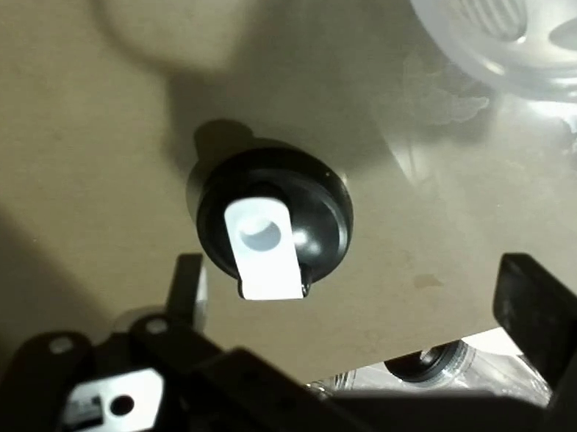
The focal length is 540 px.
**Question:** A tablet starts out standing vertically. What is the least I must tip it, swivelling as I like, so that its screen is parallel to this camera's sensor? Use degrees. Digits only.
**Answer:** 53

